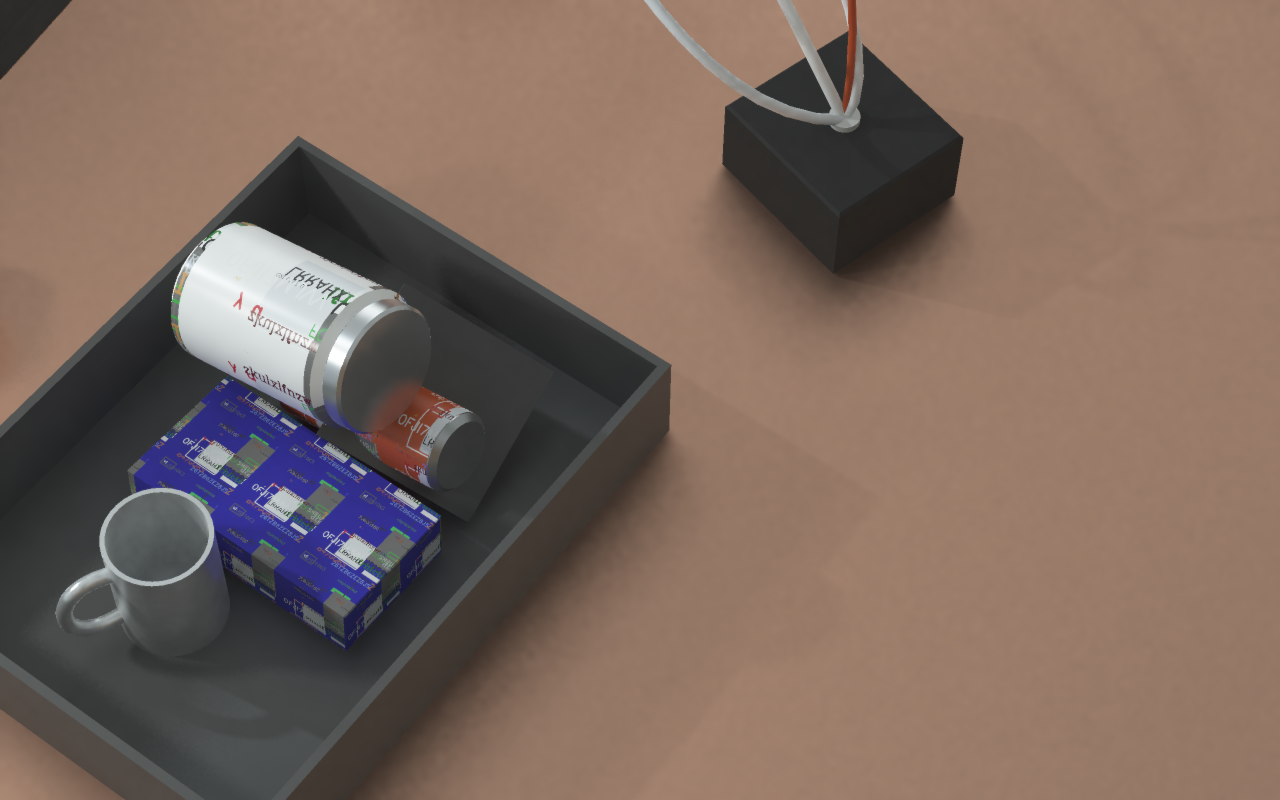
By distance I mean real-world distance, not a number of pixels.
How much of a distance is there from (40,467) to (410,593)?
9.79 inches

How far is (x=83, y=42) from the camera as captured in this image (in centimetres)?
202.5

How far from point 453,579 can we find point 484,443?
0.086m

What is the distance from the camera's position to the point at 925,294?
1913 mm

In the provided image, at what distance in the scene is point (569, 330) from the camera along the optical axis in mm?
1828

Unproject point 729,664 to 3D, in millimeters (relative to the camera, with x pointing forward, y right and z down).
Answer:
(1760, 54, 160)

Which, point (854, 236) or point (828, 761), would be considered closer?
point (828, 761)

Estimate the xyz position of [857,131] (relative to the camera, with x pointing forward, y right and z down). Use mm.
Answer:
(1904, 143, -176)

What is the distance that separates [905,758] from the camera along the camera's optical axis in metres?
1.726

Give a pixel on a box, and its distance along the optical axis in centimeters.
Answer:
(294, 511), 176.4 centimeters

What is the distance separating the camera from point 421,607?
177.6 cm

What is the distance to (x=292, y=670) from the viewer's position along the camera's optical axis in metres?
1.752

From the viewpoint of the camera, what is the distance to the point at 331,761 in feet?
5.430

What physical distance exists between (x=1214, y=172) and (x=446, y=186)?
0.521m

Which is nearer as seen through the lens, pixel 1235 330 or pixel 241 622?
pixel 241 622

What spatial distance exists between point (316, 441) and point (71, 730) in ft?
0.793

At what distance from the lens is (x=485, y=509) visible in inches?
71.47

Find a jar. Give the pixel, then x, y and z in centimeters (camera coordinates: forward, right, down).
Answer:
(300,328), at (171.1, -20.0, -4.2)
